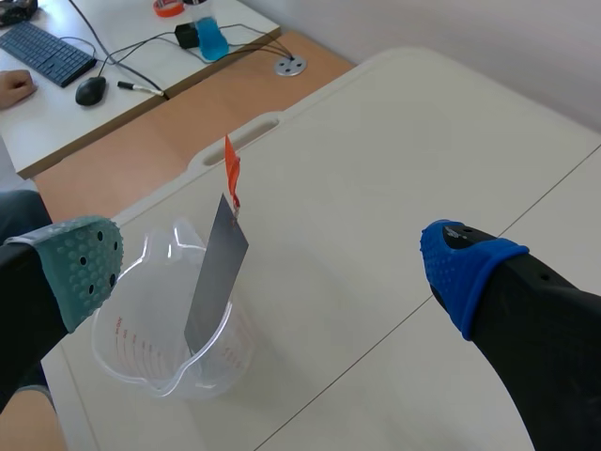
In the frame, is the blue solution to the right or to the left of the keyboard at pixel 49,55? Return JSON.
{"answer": "right"}

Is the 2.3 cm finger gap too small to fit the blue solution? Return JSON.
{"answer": true}

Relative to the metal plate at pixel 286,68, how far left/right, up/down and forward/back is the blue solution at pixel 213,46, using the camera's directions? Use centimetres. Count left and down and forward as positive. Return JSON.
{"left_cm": 17.6, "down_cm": -6.5, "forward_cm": 2.9}

